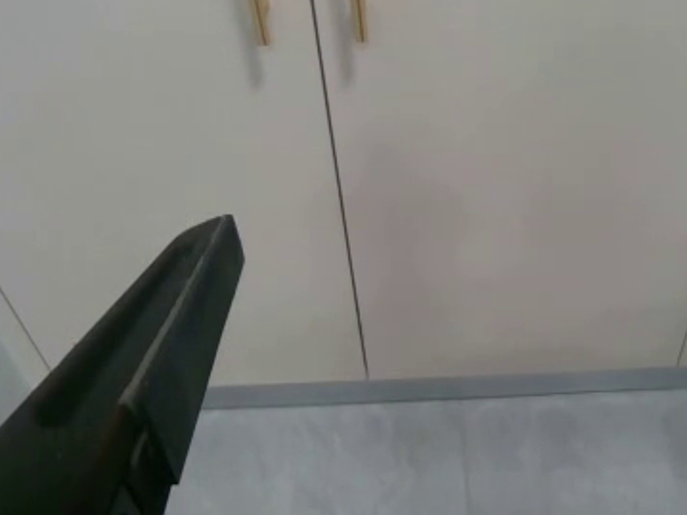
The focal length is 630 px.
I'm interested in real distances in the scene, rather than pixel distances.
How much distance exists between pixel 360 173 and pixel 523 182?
16.8 centimetres

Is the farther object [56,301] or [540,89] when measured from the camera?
[56,301]

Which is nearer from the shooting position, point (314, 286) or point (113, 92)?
point (113, 92)

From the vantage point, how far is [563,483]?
79.2 centimetres

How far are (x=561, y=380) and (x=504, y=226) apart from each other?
332 mm

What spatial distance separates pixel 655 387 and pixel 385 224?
515 mm

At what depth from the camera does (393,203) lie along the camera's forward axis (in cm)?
66.1

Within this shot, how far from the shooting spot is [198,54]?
58.1 cm

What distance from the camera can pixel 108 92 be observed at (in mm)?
612

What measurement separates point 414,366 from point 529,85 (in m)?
0.399

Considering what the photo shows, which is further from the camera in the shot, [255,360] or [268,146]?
[255,360]

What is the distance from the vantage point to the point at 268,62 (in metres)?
0.578

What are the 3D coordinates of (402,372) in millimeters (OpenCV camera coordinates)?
(78, 152, 822)

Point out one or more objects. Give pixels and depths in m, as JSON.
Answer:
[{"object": "pale cabinet doors", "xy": [546, 138], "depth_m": 0.598}, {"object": "grey floor tile", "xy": [488, 483], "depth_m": 0.811}]

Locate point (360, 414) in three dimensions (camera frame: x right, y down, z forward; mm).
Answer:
(26, 232, 927)

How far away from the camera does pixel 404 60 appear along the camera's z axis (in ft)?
1.855

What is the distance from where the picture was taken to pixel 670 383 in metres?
0.868

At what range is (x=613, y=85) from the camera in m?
0.560
